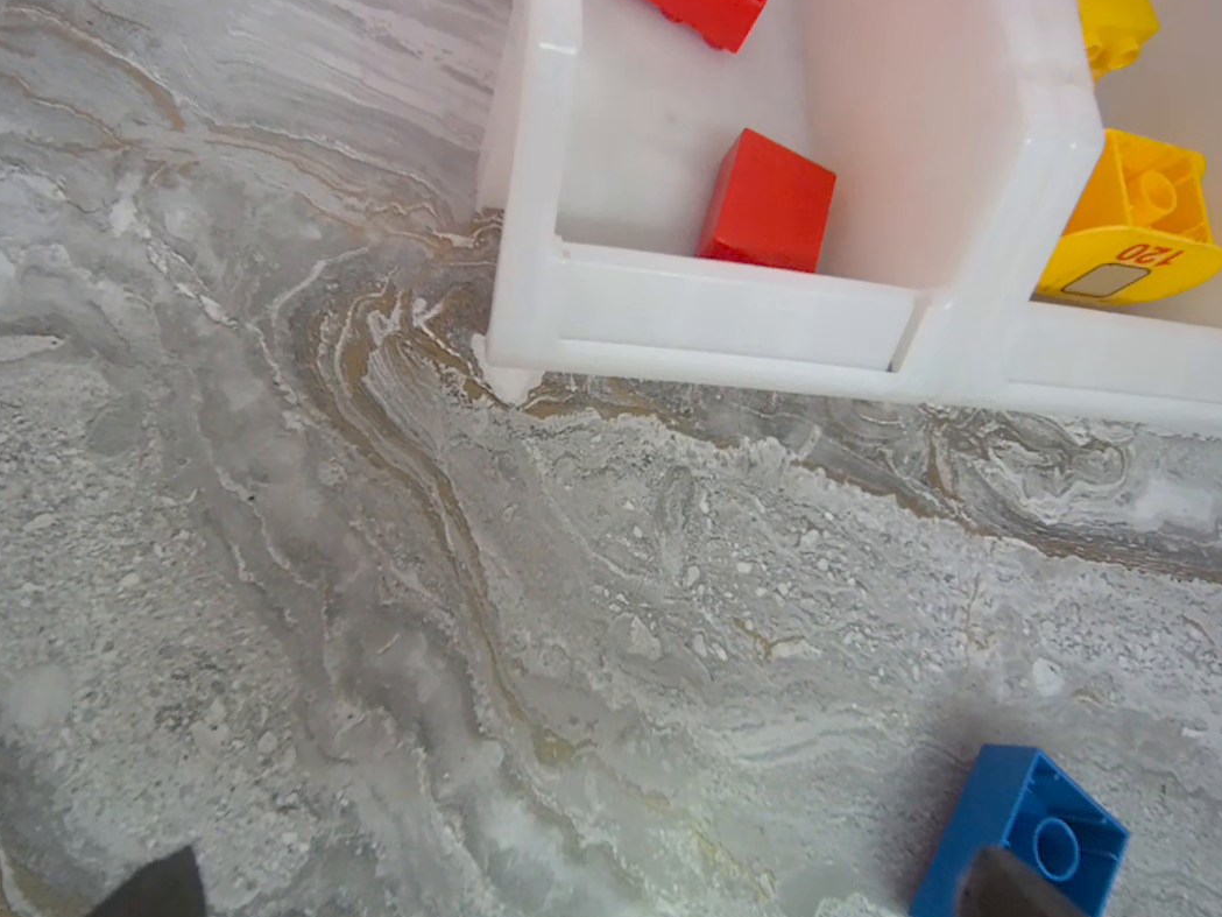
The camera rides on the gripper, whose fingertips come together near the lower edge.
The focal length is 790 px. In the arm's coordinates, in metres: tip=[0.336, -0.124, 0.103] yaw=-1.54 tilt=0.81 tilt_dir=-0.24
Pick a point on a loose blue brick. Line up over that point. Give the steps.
Loose blue brick: at (1035, 834)
Spot straight below the gripper: (462, 812)
Offset right in the picture ≈ 0.136 m
Offset up in the picture ≈ -0.007 m
Picture right, in the arm's axes = (cos(yaw), sin(yaw)) = (cos(-1.54), sin(-1.54)) = (0.031, -1.000)
Picture up, in the arm's axes = (-sin(yaw), cos(yaw)) = (1.000, 0.031)
Move = offset right × picture right + offset up × picture up = 0.136 × (0.031, -1.000) + (-0.007) × (1.000, 0.031) = (-0.003, -0.136) m
Goal = tip + move = (0.336, -0.124) + (-0.003, -0.136) = (0.333, -0.260) m
Distance to move = √((-0.003)² + (-0.136)²) = 0.136 m
Lined up already (within 0.02 m)? 0.136 ≥ 0.02, so no
